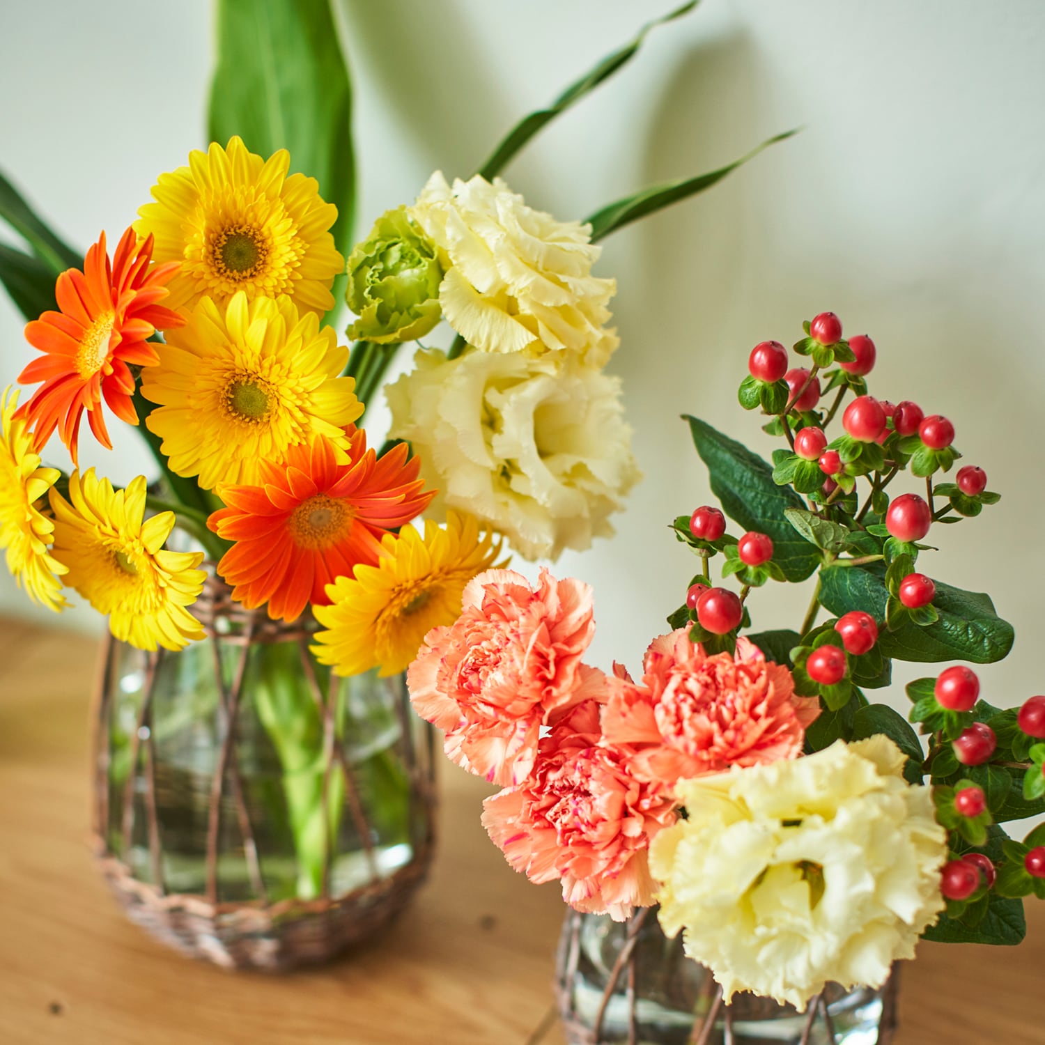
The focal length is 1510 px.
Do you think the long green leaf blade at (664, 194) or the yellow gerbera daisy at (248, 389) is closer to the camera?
The yellow gerbera daisy

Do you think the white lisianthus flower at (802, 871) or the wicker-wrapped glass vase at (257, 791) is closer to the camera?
The white lisianthus flower

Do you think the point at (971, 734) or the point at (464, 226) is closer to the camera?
The point at (971, 734)

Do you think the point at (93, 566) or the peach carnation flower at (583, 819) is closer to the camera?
The peach carnation flower at (583, 819)

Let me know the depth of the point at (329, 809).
60.5 centimetres

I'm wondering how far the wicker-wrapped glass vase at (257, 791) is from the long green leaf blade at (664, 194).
28.3 centimetres

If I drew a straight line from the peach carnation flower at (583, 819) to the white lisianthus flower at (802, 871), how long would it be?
6.3 centimetres

